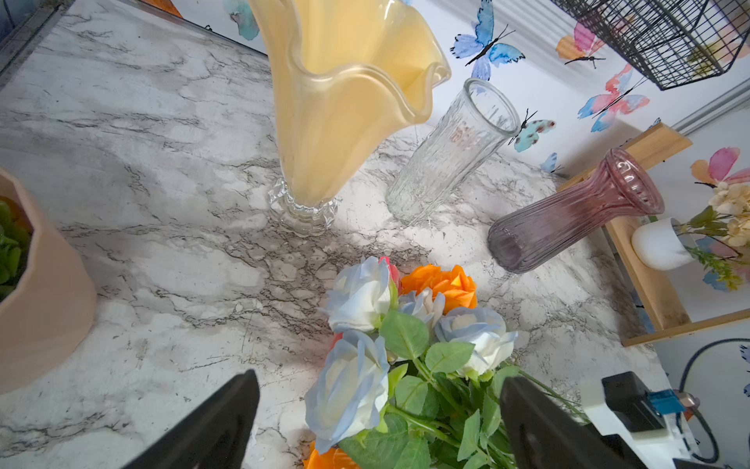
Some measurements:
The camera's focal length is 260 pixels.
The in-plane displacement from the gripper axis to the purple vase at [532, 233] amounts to 0.24 m to the right and 0.09 m down.
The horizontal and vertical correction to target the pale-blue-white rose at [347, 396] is 0.02 m to the left and 0.08 m down.
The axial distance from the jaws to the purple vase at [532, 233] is 0.31 m.
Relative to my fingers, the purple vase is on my right.
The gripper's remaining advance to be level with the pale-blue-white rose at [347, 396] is 0.05 m.
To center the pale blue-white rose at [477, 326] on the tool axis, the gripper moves 0.08 m to the right and 0.07 m down.
